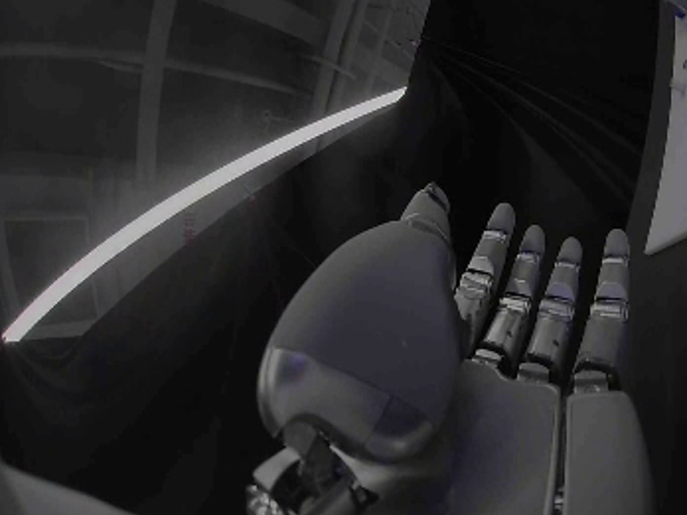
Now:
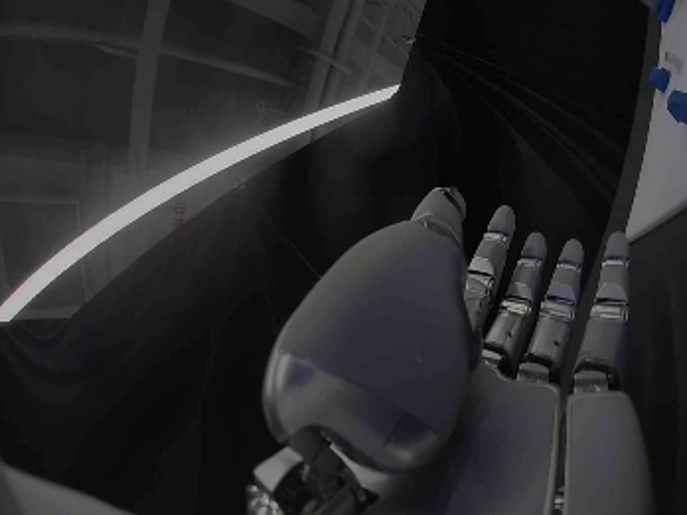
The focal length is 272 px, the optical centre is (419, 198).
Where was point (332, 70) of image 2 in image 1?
[337, 75]
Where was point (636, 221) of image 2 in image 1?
[657, 234]
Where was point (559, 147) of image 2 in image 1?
[568, 146]
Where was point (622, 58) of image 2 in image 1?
[629, 53]
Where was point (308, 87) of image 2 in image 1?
[314, 94]
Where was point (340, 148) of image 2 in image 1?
[348, 156]
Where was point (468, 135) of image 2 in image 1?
[477, 137]
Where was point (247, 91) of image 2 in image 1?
[253, 101]
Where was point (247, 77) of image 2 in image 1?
[252, 87]
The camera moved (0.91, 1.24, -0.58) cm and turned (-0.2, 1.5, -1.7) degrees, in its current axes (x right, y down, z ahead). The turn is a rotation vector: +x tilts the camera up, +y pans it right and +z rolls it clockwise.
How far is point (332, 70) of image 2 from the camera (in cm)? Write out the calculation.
Same point in image 1: (337, 75)
Lens distortion: too large to triangulate
Estimated depth ≈ 242.4 cm
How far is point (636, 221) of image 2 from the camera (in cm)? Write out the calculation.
Same point in image 1: (657, 234)
Lens distortion: too large to triangulate
Estimated depth ≈ 17.6 cm
